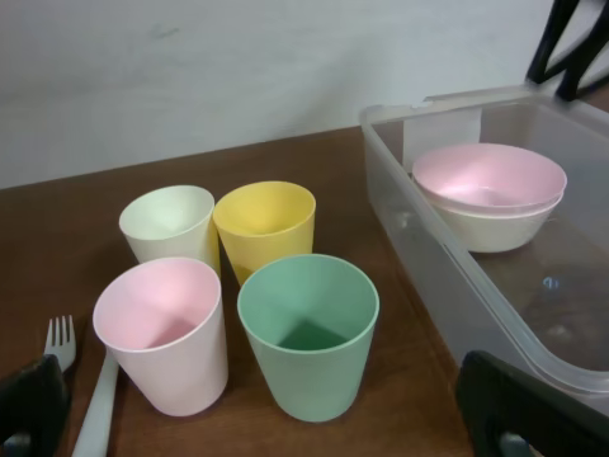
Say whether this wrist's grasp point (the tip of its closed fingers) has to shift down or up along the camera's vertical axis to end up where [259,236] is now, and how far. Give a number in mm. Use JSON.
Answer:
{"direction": "up", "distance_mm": 28}

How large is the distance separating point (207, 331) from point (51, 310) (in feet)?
0.715

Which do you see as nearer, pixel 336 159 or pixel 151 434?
pixel 151 434

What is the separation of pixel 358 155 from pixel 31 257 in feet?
1.346

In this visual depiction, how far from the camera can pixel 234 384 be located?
28.2cm

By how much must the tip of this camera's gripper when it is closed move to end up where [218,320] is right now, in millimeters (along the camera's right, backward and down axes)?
(-40, -138, 19)

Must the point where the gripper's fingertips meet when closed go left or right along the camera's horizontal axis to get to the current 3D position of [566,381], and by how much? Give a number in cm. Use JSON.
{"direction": "right", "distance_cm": 11.4}

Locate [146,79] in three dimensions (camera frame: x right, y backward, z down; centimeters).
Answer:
(-21.1, -53.1, -19.9)

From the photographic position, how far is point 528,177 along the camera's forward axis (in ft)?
1.258

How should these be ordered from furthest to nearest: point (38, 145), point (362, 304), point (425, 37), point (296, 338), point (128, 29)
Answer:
1. point (425, 37)
2. point (38, 145)
3. point (128, 29)
4. point (296, 338)
5. point (362, 304)

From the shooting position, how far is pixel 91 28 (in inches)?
19.07

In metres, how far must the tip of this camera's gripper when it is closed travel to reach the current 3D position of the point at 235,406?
0.195

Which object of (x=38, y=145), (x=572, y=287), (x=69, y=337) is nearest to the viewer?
(x=69, y=337)

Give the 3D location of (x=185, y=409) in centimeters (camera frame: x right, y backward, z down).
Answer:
(-7.5, -25.4, 11.5)

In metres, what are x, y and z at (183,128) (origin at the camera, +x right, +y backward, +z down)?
(-0.175, -0.579, -0.143)

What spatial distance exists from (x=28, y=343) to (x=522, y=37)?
0.726 meters

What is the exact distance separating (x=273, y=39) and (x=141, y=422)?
0.476 metres

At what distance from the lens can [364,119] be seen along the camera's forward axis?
396 mm

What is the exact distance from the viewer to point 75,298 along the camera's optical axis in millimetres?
360

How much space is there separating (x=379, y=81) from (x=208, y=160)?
0.274m

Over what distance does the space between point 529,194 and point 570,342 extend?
13.7 cm

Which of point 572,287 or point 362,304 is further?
point 572,287

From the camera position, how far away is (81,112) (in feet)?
1.746

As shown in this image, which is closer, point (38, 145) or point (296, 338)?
point (296, 338)

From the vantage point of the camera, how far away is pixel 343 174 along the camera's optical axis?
0.514m

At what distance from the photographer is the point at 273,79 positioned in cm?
57.1

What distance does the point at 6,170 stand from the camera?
21.59 inches
